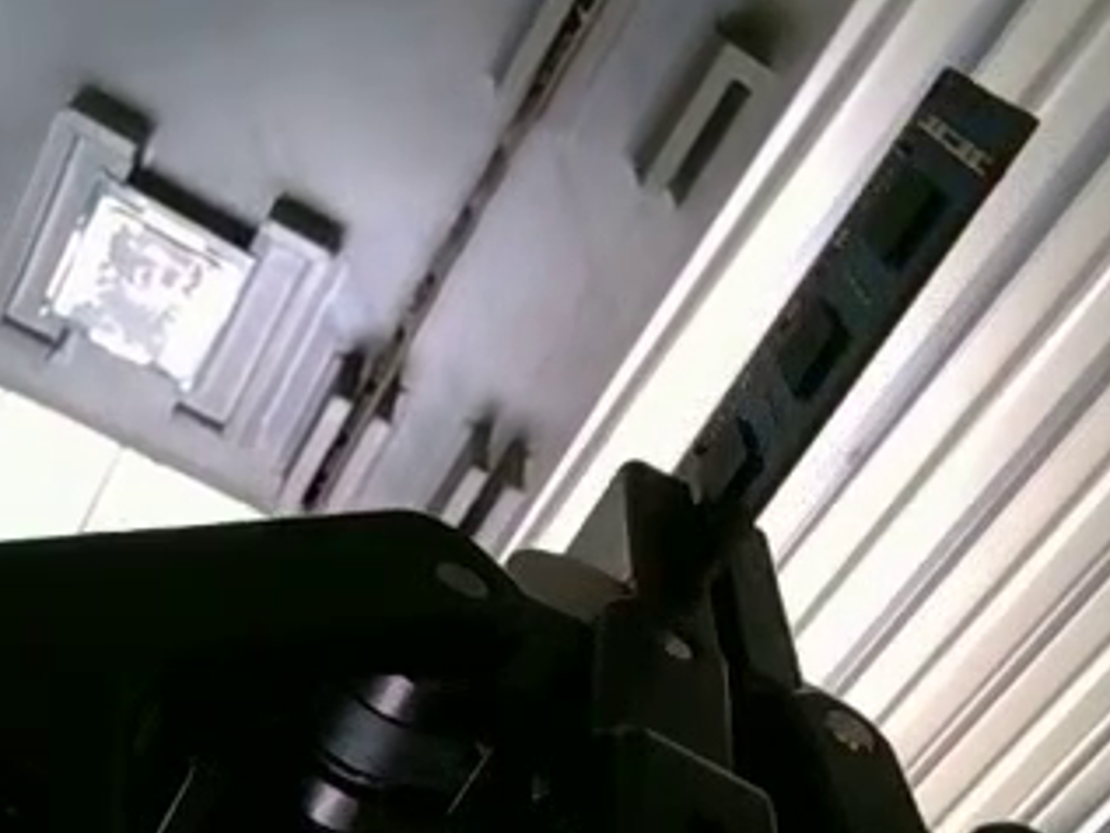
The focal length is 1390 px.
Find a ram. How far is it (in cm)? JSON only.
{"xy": [873, 264], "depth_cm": 13.6}
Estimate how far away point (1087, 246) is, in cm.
33.4
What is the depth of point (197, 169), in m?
0.310
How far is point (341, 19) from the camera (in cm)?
29.6
